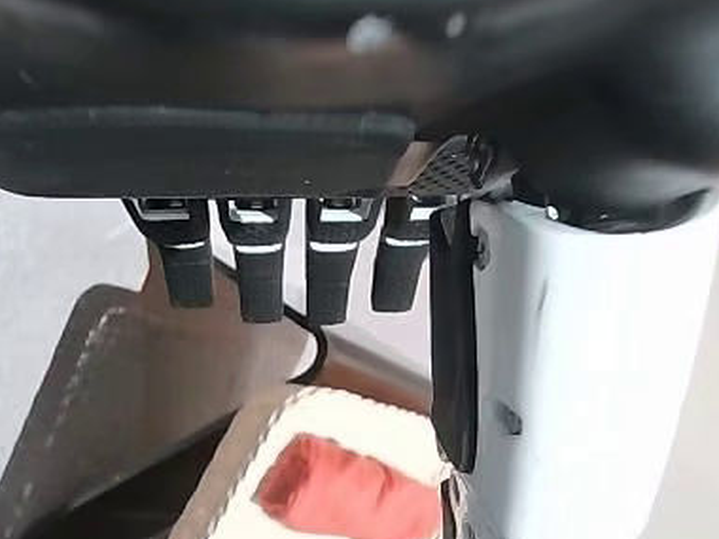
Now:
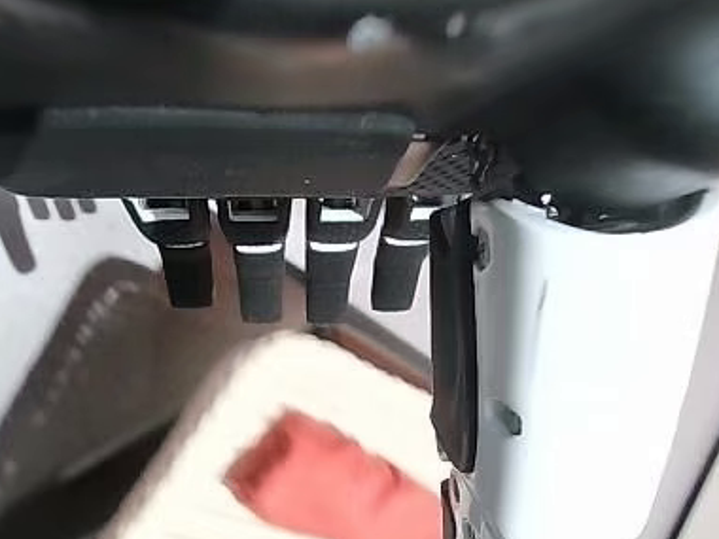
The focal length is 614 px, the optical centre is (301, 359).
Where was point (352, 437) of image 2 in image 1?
[355, 452]
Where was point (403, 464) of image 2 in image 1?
[395, 463]
